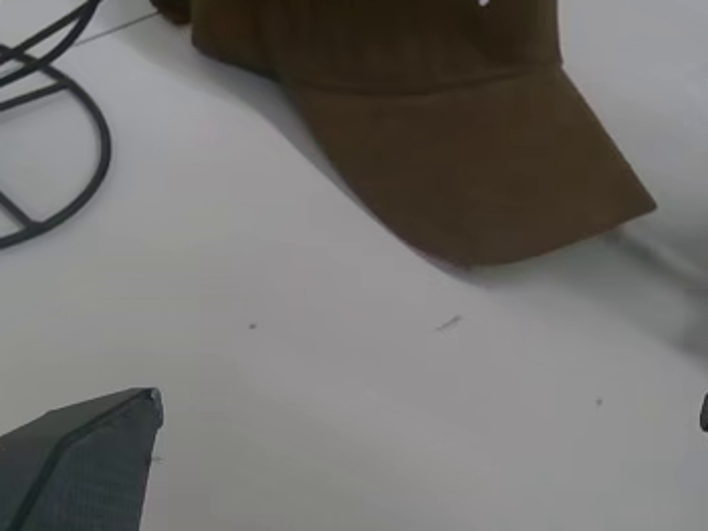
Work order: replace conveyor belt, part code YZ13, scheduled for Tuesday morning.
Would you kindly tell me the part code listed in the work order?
YZ13
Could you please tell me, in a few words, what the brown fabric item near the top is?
A baseball cap
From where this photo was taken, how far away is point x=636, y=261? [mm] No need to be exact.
About 351 millimetres.
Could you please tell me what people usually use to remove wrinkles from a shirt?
A clothes iron
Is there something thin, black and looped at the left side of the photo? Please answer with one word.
Yes
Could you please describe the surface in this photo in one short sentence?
It is a smooth white surface with a few small dark marks.
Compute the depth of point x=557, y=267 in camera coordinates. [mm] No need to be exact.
About 336 millimetres.
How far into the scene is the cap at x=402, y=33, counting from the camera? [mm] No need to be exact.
About 356 millimetres.
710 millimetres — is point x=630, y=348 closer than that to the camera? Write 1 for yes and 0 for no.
1
